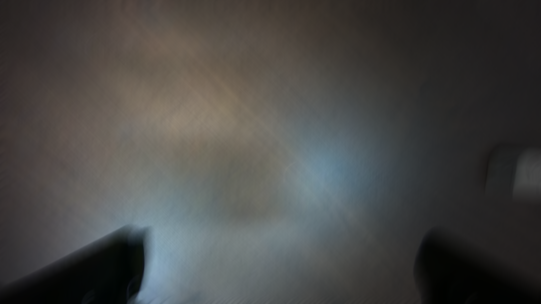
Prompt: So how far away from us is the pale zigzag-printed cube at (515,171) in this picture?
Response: I'd estimate 22.7 cm.

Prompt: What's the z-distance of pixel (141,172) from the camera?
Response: Around 23.9 cm.

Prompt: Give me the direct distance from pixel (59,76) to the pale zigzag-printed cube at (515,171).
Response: About 39.5 cm, straight-line.

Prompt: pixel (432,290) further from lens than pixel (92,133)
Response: No

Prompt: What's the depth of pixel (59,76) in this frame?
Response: Around 23.2 cm.

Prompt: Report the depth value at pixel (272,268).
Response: Approximately 24.8 cm.

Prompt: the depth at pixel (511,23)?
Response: 25.4 cm or so.

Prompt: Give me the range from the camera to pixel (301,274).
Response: Looks like 25.0 cm.

